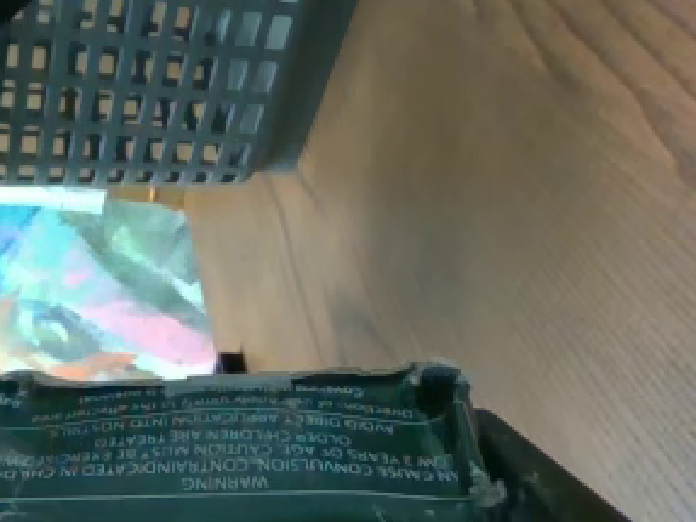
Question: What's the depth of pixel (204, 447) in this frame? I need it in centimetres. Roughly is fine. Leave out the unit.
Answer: 7

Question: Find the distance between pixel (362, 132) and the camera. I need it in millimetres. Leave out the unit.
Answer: 534

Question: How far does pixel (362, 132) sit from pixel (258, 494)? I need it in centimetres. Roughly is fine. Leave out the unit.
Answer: 48

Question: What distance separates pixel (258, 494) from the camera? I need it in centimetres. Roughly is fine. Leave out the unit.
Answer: 7

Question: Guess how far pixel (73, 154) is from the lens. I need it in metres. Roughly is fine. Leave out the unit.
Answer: 0.57

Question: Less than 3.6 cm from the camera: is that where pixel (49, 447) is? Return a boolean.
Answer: false

